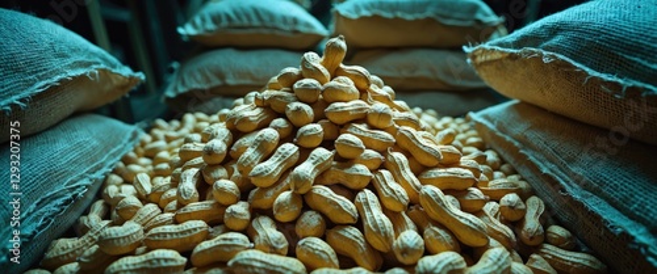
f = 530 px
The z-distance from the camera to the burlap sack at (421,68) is 114.6 cm.
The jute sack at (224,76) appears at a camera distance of 115.2 cm.
